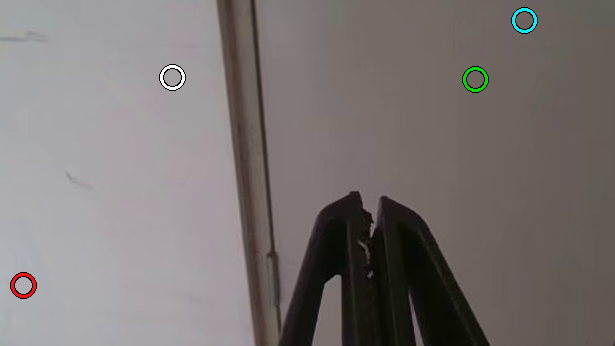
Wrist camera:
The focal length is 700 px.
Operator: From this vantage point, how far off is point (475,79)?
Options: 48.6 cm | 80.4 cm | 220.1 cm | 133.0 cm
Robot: 80.4 cm
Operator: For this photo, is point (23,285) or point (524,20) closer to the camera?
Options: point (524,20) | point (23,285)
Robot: point (524,20)
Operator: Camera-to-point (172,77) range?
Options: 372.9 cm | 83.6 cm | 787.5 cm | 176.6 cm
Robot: 83.6 cm
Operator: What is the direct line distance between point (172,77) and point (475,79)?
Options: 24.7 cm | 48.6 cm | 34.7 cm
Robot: 34.7 cm
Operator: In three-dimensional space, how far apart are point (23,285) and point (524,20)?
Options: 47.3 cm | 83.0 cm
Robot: 83.0 cm
